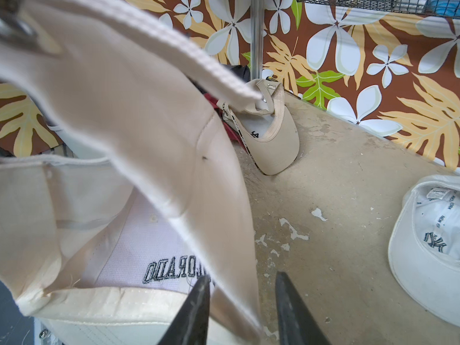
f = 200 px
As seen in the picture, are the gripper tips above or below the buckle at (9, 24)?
In the picture, the gripper tips are below the buckle at (9, 24).
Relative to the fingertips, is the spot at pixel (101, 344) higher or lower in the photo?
In the photo, the spot at pixel (101, 344) appears lower than the fingertips.
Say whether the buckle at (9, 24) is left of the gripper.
yes
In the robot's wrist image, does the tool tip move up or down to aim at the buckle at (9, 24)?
It's up.
